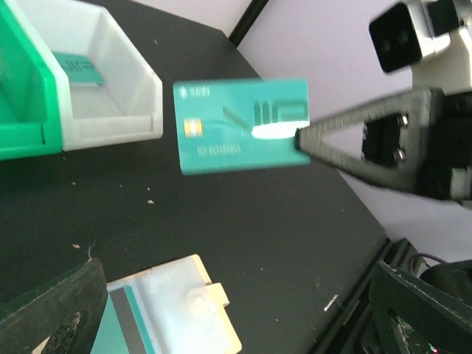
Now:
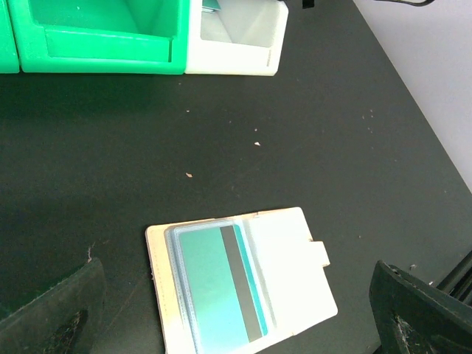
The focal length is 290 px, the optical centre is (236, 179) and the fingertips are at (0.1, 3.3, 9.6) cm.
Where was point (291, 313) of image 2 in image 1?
out of view
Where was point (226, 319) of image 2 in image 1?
out of view
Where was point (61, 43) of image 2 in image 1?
out of view
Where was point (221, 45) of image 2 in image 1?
[97, 120]
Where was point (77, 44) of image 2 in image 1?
out of view
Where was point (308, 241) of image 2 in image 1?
[206, 285]
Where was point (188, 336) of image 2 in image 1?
out of view
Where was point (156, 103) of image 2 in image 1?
[38, 182]
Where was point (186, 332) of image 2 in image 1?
out of view
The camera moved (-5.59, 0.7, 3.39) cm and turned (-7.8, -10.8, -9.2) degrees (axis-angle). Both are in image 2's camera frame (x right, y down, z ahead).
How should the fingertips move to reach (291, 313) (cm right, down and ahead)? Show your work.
Same point in image 1: out of view, so can't triangulate
Estimated depth ≈ 23.4 cm
Right of the camera = (x - centre x) * depth / focal length = (291 - 236) * 23.4 / 290 = 4.4 cm
Down from the camera = (y - centre y) * depth / focal length = (313 - 179) * 23.4 / 290 = 10.8 cm
Offset = (right, down, depth) - fingertips = (4.4, 10.8, 23.4) - (0.1, 3.3, 9.6) = (4.3, 7.5, 13.8) cm
Between the fingers? no
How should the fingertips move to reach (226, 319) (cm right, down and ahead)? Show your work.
Same point in image 1: out of view, so can't triangulate
Estimated depth ≈ 20.2 cm
Right of the camera = (x - centre x) * depth / focal length = (226 - 236) * 20.2 / 290 = -0.7 cm
Down from the camera = (y - centre y) * depth / focal length = (319 - 179) * 20.2 / 290 = 9.8 cm
Offset = (right, down, depth) - fingertips = (-0.7, 9.8, 20.2) - (0.1, 3.3, 9.6) = (-0.8, 6.5, 10.6) cm
Between the fingers? no
